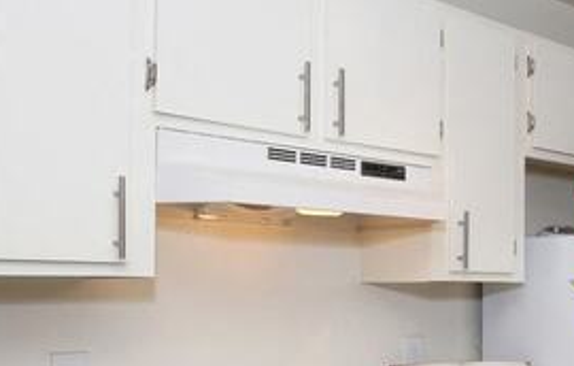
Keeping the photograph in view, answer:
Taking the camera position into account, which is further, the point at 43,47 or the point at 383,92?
the point at 383,92

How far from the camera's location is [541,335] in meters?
2.82

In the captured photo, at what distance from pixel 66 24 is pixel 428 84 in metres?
1.03

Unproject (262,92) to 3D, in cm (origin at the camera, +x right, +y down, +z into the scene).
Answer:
(-5, -22, 220)

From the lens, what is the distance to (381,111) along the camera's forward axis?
243cm

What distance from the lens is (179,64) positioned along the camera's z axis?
2.08 metres

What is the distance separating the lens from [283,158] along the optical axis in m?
2.22

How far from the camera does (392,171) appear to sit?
8.01 ft

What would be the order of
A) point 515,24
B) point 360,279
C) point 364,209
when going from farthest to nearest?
1. point 515,24
2. point 360,279
3. point 364,209

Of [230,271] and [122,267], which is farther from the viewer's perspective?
[230,271]

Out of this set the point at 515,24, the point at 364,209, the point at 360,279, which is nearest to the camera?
the point at 364,209

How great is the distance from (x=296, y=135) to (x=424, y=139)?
1.49ft

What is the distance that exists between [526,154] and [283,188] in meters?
1.03

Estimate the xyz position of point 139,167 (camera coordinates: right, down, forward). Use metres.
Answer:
(-0.31, -0.03, 2.01)

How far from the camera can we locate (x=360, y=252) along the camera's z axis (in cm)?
281

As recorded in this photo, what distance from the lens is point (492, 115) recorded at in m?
2.71

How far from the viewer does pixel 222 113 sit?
2.13m

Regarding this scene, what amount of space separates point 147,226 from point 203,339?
540 millimetres

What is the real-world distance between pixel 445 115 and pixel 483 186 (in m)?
0.26

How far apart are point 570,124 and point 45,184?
5.93 ft

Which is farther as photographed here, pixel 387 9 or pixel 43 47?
pixel 387 9

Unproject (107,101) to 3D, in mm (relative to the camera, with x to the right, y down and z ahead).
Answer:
(-368, -169, 1984)

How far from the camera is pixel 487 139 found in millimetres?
2690
